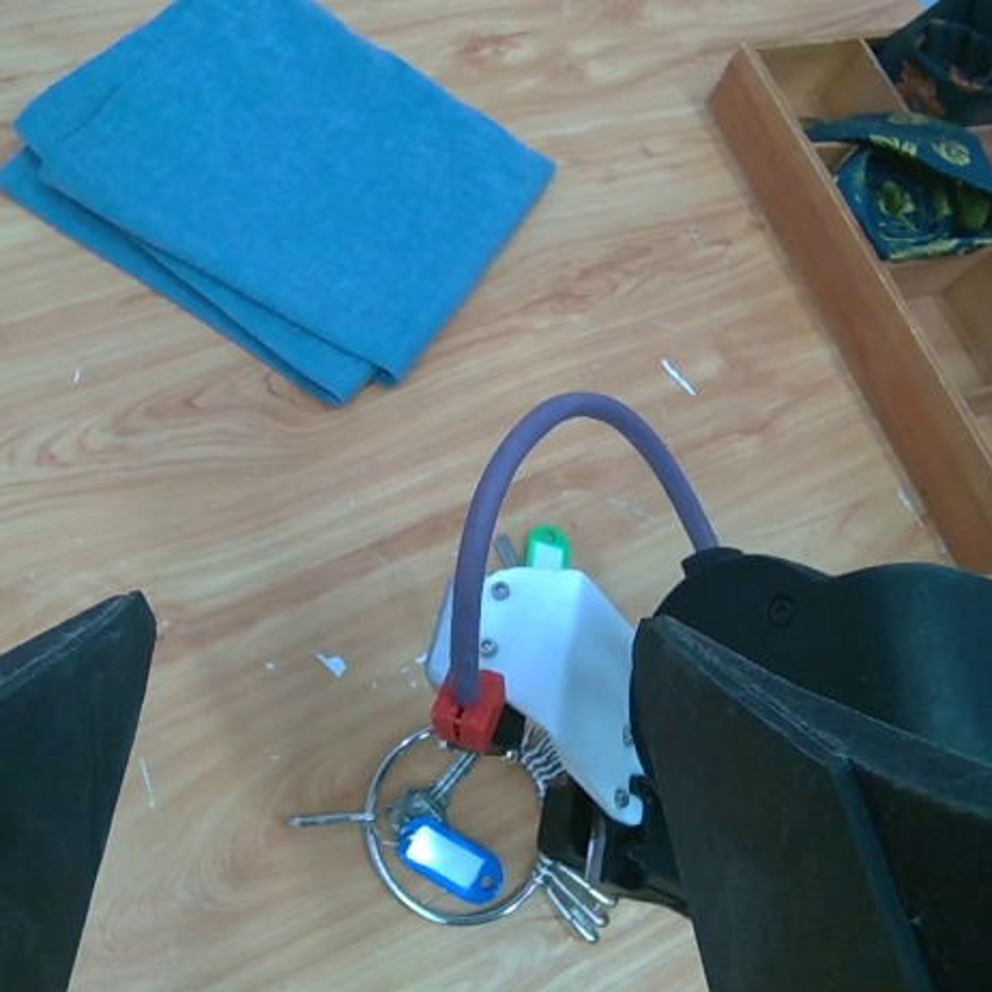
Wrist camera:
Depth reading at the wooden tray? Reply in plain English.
It's about 0.510 meters away.
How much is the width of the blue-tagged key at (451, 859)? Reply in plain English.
Roughly 0.022 meters.
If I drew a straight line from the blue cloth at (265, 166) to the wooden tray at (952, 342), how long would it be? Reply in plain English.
Looks like 0.426 meters.
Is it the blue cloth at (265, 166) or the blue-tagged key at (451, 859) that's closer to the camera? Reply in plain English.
The blue-tagged key, I think.
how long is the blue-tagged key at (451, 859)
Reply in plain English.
0.048 meters.
